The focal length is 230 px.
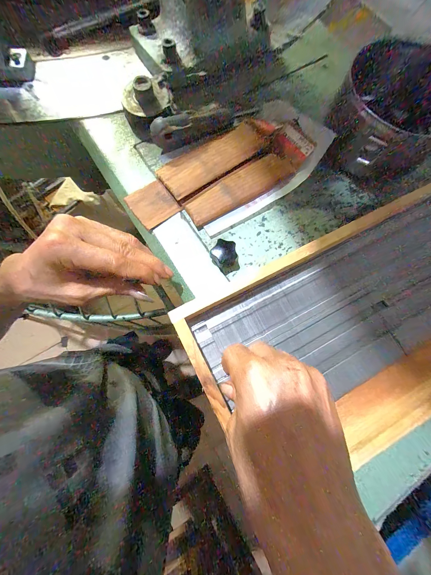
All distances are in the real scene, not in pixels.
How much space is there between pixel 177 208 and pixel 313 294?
193mm

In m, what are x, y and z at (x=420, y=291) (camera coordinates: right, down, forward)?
(0.238, 0.005, 0.265)

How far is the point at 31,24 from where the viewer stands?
1.113 feet

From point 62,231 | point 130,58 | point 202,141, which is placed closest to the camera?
point 62,231

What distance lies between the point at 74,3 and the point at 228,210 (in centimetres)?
32.9

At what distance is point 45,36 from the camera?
359 mm

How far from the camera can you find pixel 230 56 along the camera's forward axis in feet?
1.073

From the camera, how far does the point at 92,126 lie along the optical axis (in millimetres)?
317

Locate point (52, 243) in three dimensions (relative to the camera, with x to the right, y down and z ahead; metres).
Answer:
(-0.125, -0.034, 0.175)

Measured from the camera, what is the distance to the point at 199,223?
0.274 metres

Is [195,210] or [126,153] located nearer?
[195,210]

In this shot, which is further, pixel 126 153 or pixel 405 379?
pixel 126 153

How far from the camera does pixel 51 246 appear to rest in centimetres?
17.6

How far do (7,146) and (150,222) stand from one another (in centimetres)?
27.1

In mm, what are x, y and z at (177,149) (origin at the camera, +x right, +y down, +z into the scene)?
(-50, -183, 303)

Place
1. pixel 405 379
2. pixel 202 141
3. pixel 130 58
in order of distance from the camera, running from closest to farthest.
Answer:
pixel 405 379 < pixel 202 141 < pixel 130 58

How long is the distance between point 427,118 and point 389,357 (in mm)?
270

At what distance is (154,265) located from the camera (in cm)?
22.6

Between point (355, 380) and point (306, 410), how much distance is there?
139 millimetres

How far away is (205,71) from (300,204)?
0.760ft

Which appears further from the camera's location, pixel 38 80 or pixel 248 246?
pixel 38 80

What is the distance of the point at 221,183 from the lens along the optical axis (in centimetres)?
28.7

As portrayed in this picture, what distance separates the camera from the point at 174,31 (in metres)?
0.304
